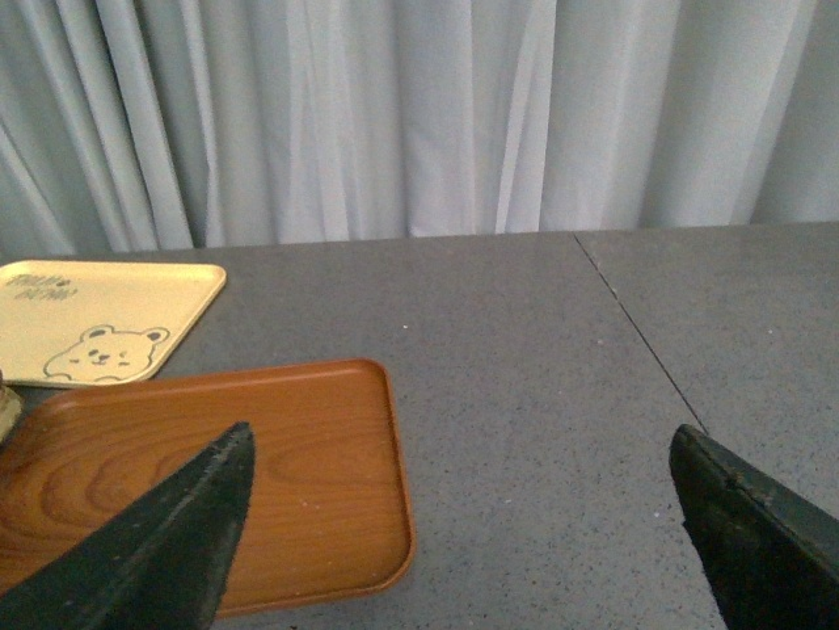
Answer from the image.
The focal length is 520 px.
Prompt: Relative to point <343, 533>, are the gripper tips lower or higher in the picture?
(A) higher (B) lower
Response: A

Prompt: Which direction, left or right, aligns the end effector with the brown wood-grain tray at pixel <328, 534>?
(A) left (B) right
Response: A

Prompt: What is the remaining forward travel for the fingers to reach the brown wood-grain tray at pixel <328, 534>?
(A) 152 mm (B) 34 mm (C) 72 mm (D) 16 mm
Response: A

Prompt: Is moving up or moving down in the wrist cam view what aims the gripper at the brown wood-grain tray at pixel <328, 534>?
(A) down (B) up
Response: A

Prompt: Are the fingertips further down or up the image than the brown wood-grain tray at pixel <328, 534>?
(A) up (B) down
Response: A

